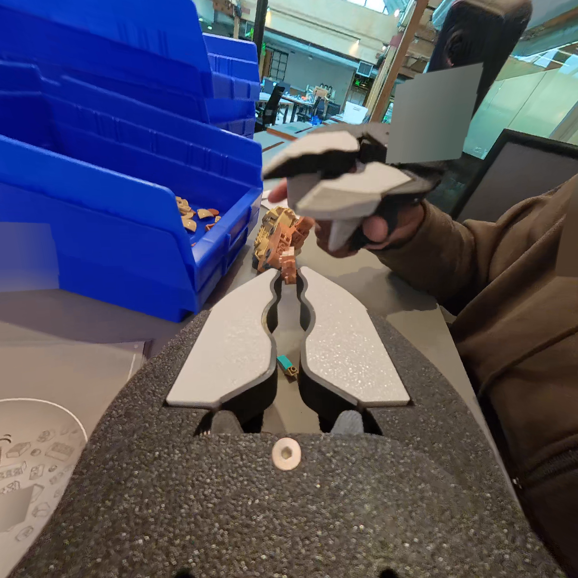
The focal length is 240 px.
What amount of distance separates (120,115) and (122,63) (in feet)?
0.174

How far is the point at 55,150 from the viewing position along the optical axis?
325 millimetres

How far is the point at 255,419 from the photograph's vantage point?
0.589 feet

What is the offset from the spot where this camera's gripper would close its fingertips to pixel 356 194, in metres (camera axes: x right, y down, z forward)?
(0.042, -0.049, 0.005)

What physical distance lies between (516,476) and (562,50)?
203.44 inches

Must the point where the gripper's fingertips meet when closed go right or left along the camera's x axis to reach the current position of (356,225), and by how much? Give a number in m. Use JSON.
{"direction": "right", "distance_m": 0.053}

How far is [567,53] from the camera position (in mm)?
2832

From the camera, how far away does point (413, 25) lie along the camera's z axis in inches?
162.48

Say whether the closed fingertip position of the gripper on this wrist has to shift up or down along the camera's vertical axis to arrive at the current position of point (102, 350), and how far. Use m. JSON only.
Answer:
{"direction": "down", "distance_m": 0.057}

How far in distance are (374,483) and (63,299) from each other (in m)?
0.272

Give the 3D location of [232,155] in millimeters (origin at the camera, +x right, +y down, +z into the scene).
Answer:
(-71, -170, 309)

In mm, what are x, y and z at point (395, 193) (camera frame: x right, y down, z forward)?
(69, -62, 157)

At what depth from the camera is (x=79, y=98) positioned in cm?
29.5

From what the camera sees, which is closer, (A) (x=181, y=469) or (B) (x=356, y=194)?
(A) (x=181, y=469)

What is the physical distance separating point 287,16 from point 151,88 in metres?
7.023

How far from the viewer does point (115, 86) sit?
0.980 ft

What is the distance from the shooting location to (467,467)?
5.1cm

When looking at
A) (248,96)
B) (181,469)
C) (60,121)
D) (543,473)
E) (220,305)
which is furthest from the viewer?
(248,96)

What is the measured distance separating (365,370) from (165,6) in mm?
389

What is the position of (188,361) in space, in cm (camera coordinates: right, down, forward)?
(-3.1, 2.2, 7.4)

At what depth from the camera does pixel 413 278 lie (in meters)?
0.373

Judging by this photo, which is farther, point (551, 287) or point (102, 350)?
point (551, 287)

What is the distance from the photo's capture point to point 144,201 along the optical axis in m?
0.141

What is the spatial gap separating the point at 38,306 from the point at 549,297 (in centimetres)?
44.2

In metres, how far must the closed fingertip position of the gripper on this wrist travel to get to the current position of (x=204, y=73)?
0.289

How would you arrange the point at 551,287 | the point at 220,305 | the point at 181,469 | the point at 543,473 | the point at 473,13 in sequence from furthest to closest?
the point at 551,287 > the point at 543,473 > the point at 473,13 > the point at 220,305 > the point at 181,469
